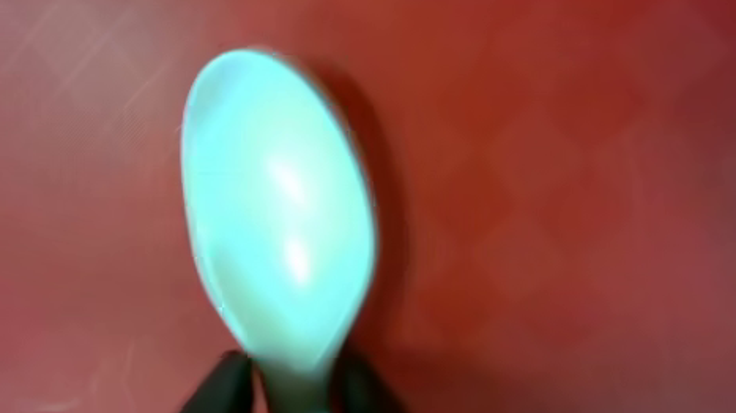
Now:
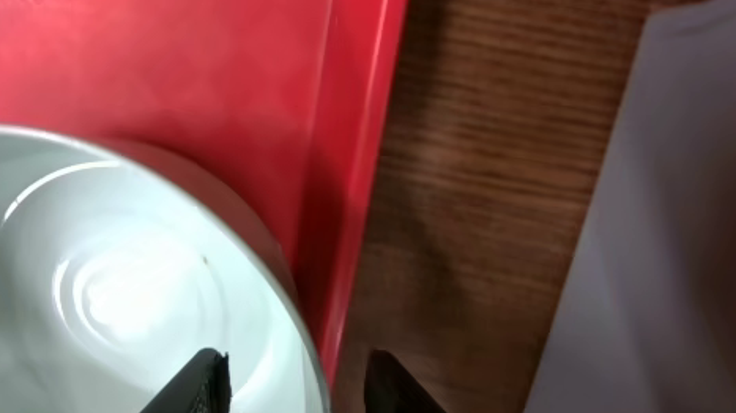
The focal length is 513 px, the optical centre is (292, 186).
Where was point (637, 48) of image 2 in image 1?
out of view
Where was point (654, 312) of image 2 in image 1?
out of view
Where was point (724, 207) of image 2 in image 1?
out of view
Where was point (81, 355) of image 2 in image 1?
out of view
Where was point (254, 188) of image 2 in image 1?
out of view
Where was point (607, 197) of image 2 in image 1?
out of view
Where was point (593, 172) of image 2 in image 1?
out of view
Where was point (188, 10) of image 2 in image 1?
out of view
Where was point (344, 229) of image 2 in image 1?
out of view
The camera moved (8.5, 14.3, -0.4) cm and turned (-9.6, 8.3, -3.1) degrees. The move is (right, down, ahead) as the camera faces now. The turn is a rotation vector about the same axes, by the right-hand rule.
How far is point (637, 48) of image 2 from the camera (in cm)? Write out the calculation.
In image 1: out of view, so can't triangulate
Estimated depth: about 11.6 cm
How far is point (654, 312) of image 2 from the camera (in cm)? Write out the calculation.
In image 1: out of view, so can't triangulate
Estimated depth: about 13.3 cm
